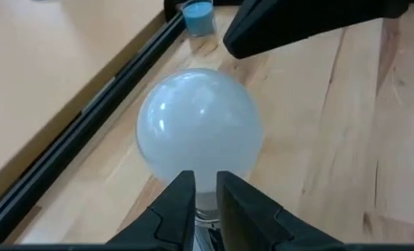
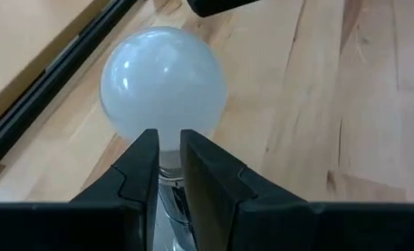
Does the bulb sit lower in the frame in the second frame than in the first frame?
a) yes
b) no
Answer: b
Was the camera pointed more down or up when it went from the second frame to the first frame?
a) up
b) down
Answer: a
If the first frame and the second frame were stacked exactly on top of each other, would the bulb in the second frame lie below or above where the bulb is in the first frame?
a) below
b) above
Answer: b
